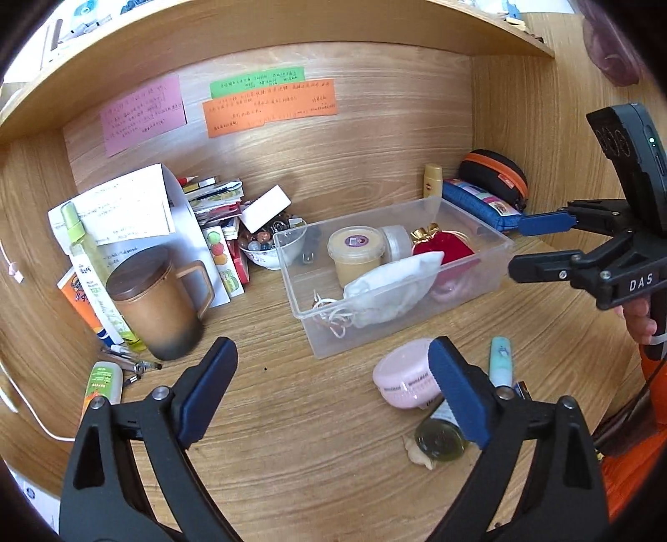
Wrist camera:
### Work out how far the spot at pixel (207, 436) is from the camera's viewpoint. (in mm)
About 181 mm.

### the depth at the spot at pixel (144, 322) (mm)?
215 mm from the camera.

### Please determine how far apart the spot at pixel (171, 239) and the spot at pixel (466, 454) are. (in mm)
Around 375 mm, point to point.

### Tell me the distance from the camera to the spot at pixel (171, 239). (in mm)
263 mm or so.

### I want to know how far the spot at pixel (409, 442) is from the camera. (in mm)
Estimated at 158 mm.

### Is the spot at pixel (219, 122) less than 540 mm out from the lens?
Yes

